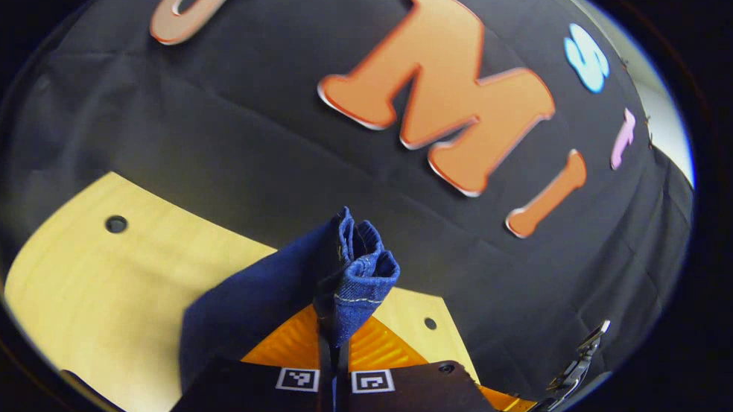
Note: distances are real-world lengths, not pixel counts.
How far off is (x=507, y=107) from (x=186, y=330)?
2.548 feet

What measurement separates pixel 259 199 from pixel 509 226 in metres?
0.686

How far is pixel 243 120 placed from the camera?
0.368 m

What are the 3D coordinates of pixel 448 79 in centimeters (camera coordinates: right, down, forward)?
(15.4, -25.3, 35.3)

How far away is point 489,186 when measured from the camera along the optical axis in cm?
51.9

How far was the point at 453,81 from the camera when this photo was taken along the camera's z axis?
35.6cm

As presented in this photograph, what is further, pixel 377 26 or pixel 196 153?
pixel 196 153

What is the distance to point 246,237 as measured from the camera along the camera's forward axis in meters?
0.585

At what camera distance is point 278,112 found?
370 millimetres

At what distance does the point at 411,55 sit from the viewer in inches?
12.67

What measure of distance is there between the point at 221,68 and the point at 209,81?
37mm

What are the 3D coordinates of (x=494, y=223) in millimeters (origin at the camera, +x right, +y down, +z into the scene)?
(366, 57, 605)

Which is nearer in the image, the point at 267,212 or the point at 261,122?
the point at 261,122

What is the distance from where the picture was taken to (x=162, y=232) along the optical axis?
412 mm

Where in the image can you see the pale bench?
[106,288]

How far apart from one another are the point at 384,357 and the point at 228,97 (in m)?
0.460

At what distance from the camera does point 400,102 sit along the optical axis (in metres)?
0.382

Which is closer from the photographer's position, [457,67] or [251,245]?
[457,67]
